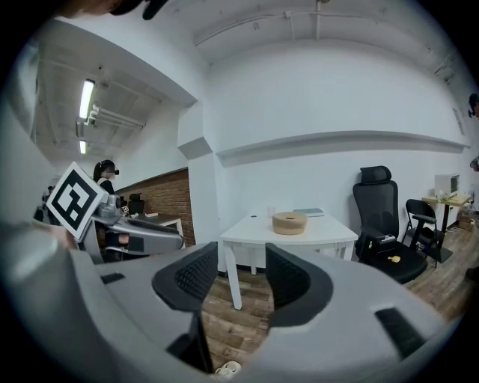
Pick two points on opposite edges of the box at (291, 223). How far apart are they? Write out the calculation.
Real size ≈ 20.1 cm
Endpoints: (272, 223), (306, 223)
Size in pixels = 306 - 272 = 34 px
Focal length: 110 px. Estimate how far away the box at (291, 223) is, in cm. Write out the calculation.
Depth = focal length × real size / size in pixels = 110 × 20.1 / 34 = 65.0 cm
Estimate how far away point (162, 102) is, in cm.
184.9
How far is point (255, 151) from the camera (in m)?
1.206
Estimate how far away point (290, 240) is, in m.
0.540
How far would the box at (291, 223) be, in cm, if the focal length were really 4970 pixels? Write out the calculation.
Depth = focal length × real size / size in pixels = 4970 × 20.1 / 34 = 2938.1 cm
